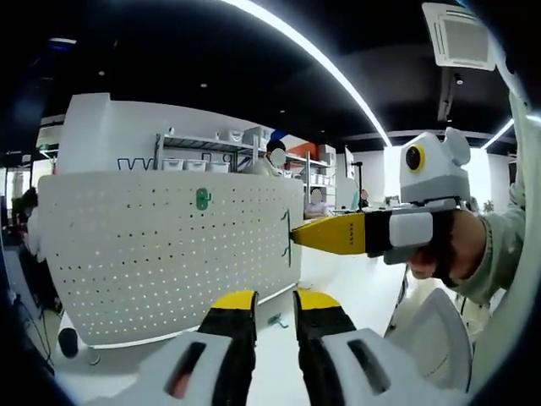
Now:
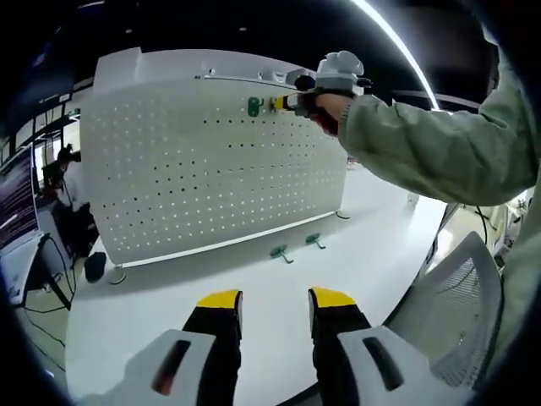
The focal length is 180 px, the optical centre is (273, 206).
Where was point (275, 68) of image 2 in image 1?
[232, 127]
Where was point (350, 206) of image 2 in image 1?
[310, 274]
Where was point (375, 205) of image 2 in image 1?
[336, 266]
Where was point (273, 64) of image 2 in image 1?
[231, 122]
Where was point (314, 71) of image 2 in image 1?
[269, 127]
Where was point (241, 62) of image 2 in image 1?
[200, 120]
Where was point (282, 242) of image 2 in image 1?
hidden
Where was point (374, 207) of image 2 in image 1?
[335, 270]
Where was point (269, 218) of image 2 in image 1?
hidden
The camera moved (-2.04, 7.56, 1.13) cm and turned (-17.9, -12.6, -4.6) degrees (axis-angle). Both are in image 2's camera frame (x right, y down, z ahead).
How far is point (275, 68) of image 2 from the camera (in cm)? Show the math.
Match in image 1: (232, 127)
Lens distortion: too large to triangulate
Depth by eye ≈ 256.1 cm
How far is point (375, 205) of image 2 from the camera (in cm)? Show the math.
Match in image 1: (336, 266)
Lens distortion: too large to triangulate
Depth by eye ≈ 69.7 cm
